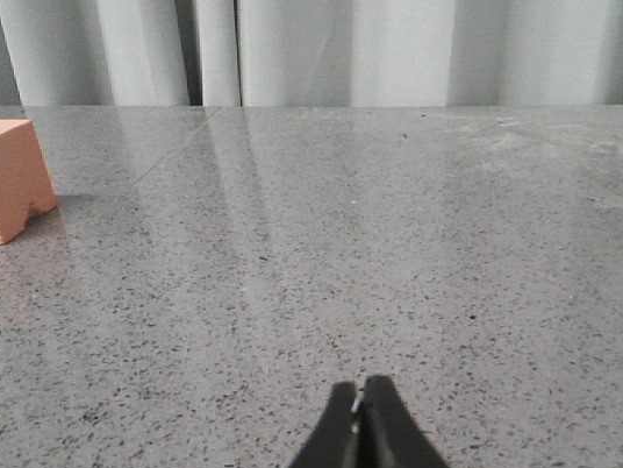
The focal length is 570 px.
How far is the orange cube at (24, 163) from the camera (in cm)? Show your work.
True size ≈ 6.9 cm
Opposite edges: (24, 119), (24, 228)
Apparent size = 228 - 119 = 109 px
Distance from the camera = focal length * true size / apparent size = 570 * 6.9 / 109 = 36.1 cm
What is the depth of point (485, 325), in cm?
26.8
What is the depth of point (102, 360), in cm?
24.9
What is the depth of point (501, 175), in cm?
44.6
